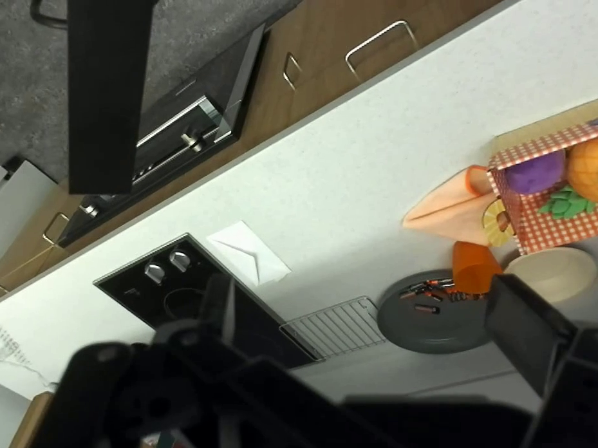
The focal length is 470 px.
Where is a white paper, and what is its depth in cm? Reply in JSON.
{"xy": [245, 248], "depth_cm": 91.2}
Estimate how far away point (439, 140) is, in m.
0.710
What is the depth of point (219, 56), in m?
1.561
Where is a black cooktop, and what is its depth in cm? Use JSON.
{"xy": [264, 332], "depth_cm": 106.2}
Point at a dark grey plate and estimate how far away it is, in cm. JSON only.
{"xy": [424, 332], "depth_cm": 96.9}
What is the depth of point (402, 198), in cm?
78.9
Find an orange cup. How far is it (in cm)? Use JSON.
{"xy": [475, 264], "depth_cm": 76.5}
